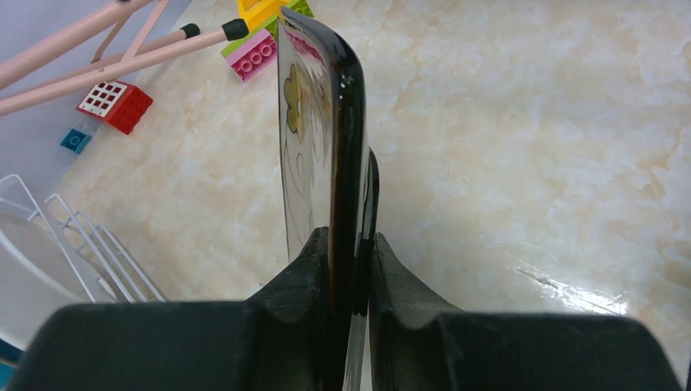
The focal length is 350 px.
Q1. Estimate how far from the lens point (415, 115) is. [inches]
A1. 13.8

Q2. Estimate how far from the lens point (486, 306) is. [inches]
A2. 10.2

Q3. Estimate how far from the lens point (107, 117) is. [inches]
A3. 18.8

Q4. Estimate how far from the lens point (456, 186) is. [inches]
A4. 12.0

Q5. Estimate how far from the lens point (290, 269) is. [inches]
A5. 3.9

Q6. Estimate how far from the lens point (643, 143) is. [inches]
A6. 10.6

